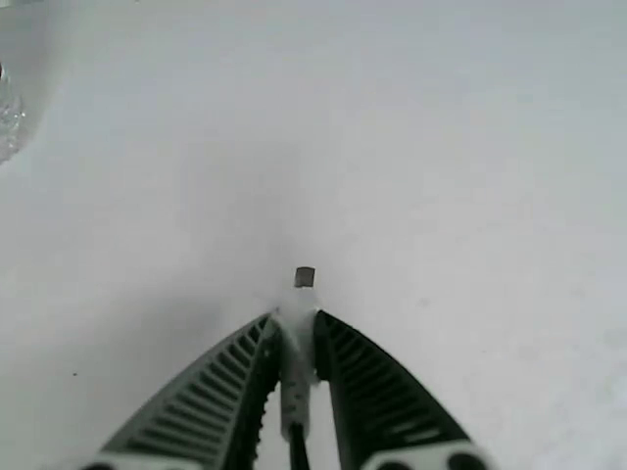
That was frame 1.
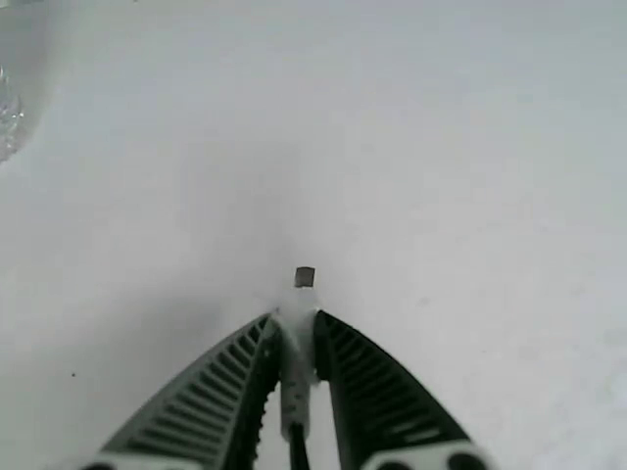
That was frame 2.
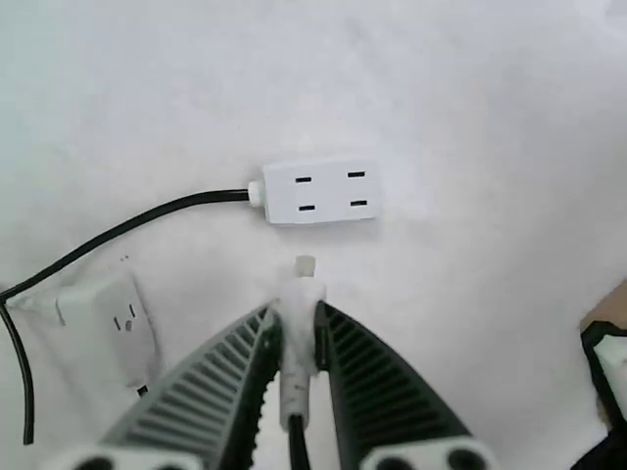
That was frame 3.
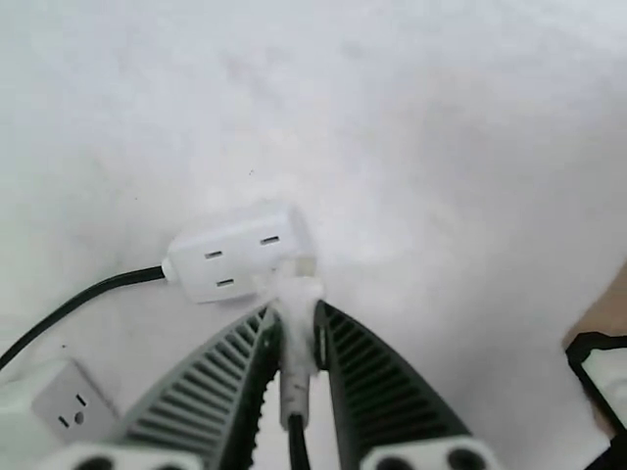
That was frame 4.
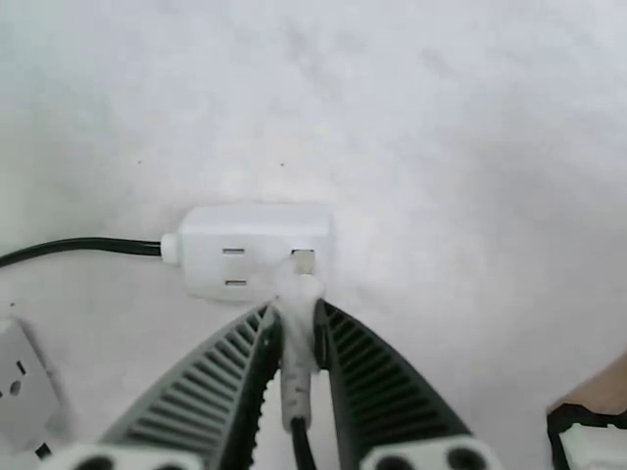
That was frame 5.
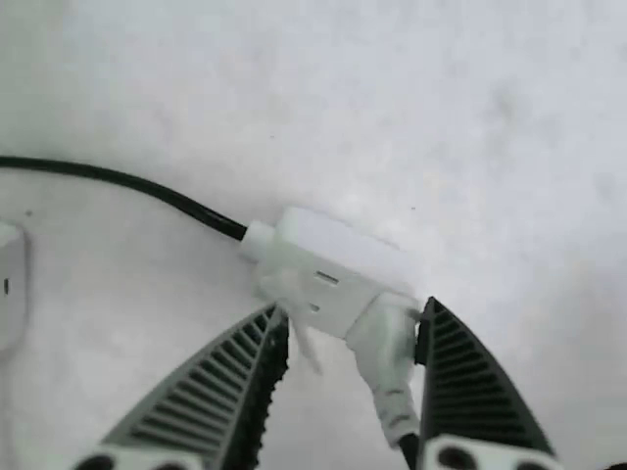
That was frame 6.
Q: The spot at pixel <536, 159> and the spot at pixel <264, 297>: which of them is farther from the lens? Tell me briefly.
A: Farther: the spot at pixel <264, 297>
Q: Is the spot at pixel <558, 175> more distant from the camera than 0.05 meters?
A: yes
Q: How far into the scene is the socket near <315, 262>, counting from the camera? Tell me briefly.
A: Approximately 0.136 meters.
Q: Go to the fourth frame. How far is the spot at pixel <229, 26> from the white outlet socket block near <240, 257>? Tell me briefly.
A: roughly 0.078 meters
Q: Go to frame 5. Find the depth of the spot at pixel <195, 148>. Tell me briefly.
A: Maybe 0.121 meters.
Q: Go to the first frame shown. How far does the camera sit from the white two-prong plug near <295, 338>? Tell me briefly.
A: It's 0.124 meters away.
